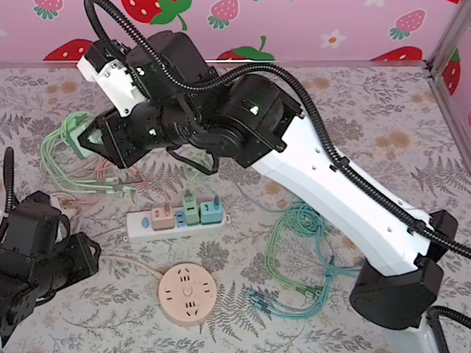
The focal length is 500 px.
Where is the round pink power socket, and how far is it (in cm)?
(186, 292), 85.6 cm
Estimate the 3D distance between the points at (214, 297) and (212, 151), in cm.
45.5
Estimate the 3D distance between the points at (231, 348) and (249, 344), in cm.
3.2
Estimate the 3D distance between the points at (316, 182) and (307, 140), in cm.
4.1
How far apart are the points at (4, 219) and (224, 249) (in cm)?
45.7
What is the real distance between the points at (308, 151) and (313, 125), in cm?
2.8
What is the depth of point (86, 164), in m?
1.046
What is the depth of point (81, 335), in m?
0.840
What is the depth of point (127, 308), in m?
0.867
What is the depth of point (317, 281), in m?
0.897
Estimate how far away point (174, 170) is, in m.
1.049
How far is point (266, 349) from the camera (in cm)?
82.4
